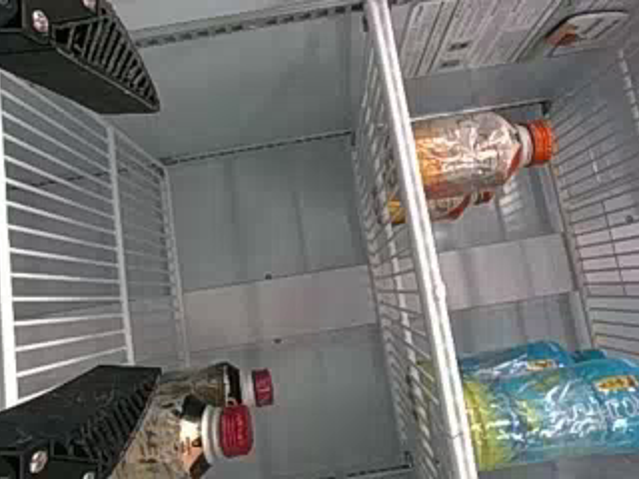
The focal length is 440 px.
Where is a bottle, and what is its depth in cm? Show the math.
Pixel: (598, 406)
Opposite edges: (586, 361), (598, 454)
Apparent size = sqrt((598 - 586)^2 + (454 - 361)^2) = 94 px
Real size: about 6.7 cm
Distance from the camera = focal length * real size / apparent size = 440 * 6.7 / 94 = 31.4 cm
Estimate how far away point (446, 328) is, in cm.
27.8
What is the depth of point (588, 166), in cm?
57.8
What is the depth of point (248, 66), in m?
0.415
